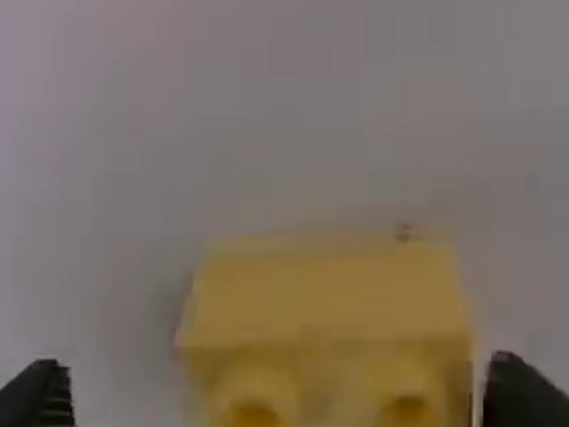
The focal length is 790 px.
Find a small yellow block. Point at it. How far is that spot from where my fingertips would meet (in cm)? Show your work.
Where the fingertips would meet: at (275, 401), depth ~ 9.5 cm
Small yellow block: at (330, 318), depth ~ 8.5 cm
Forward = object depth - fingertip depth = 8.5 - 9.5 = -1.0 cm
Right of the fingertips ~ 0.6 cm
Down from the fingertips ~ -1.3 cm
Straight-line distance = sqrt(forward**2 + right**2 + down**2) = sqrt((-1.0)**2 + 0.6**2 + (-1.3)**2) = 1.7 cm
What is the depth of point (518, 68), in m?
0.091
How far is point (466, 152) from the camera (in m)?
0.095
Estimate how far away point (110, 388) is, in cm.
11.2
